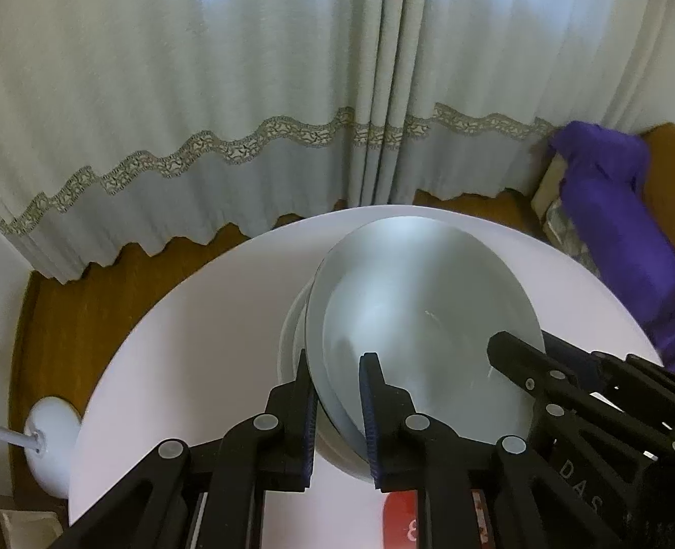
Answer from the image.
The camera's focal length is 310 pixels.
Straight-line distance, the wooden floor @ 94,292 to the white bowl @ 293,333?
1: 112.9 centimetres
2: 254.5 centimetres
3: 75.2 centimetres
4: 169.5 centimetres
1: 112.9 centimetres
depth of the pale curtain @ 232,78
1: 23.7 centimetres
2: 50.2 centimetres
2: 50.2 centimetres
Depth to the white bowl @ 293,333, please.
1: 48.9 centimetres
2: 9.2 centimetres
3: 16.0 centimetres
4: 28.0 centimetres
3: 16.0 centimetres
Could you estimate how far the wooden floor @ 94,292 is from the camera?
1: 35.2 centimetres
2: 146.4 centimetres
3: 91.0 centimetres
4: 56.6 centimetres
3: 91.0 centimetres
How far away does the spot at pixel 514,188 sit from the point where this was shot?
1: 330.4 centimetres
2: 185.5 centimetres
3: 58.5 centimetres
4: 104.1 centimetres
4: 104.1 centimetres
Quick sanity check: the wide plate @ 430,302 more than 8.4 centimetres out from the camera?
1: Yes
2: No
1: Yes
camera to the spot at pixel 139,256 distance pls
1: 97.8 centimetres
2: 61.7 centimetres
1: 97.8 centimetres
between the spot at pixel 171,160 and the spot at pixel 410,126 which is further from camera
1: the spot at pixel 410,126
2: the spot at pixel 171,160
1: the spot at pixel 410,126
